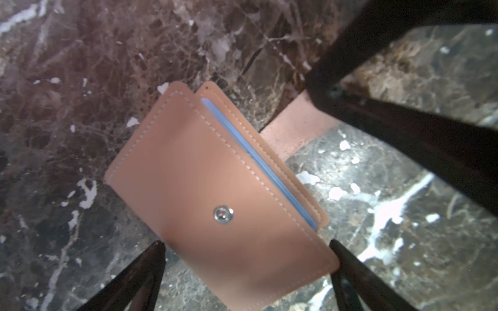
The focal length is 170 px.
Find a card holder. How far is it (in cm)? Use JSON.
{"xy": [182, 173], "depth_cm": 8.1}
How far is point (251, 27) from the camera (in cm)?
9.7
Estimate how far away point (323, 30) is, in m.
0.095
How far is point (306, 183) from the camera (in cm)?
10.6
